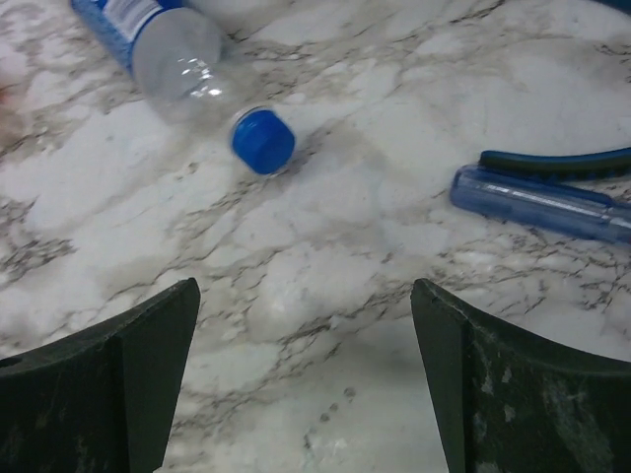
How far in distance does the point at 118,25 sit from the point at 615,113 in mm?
264

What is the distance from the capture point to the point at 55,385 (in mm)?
69

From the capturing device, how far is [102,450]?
0.084 m

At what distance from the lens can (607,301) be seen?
17.7 centimetres

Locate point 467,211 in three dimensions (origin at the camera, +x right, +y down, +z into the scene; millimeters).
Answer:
(78, -15, 200)

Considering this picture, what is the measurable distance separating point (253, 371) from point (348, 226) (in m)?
0.097

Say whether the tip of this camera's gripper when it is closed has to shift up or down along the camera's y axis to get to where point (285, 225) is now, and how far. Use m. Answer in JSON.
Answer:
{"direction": "up", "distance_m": 0.028}

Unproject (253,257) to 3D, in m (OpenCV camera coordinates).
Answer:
(-0.038, 0.011, 0.228)

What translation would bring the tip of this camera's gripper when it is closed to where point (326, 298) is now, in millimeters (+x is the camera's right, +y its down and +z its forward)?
(10, 13, 63)

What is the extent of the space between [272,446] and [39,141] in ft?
0.908

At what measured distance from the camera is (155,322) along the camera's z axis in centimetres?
11.1

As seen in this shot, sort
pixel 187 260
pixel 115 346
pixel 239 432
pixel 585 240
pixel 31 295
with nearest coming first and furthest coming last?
pixel 115 346, pixel 585 240, pixel 239 432, pixel 187 260, pixel 31 295

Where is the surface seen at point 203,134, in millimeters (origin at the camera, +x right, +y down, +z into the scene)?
(-75, -68, 251)

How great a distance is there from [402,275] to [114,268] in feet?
0.608

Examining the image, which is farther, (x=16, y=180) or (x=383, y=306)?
(x=16, y=180)

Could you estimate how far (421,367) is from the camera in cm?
19.4

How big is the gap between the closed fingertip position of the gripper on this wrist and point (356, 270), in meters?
0.067

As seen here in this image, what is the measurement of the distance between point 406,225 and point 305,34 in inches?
5.44

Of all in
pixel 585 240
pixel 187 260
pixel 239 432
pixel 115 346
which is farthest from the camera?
pixel 187 260

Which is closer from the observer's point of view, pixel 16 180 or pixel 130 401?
pixel 130 401

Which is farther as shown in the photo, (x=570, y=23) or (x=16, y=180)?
(x=16, y=180)

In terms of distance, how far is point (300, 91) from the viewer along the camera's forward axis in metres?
0.237

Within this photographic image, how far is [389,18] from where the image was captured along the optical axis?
229mm

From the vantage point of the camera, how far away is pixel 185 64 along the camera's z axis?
19.6 cm

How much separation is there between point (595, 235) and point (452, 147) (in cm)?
7.9

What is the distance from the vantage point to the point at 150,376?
107mm

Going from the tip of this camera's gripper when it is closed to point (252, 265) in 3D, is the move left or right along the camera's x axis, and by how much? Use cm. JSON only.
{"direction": "left", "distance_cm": 3.3}
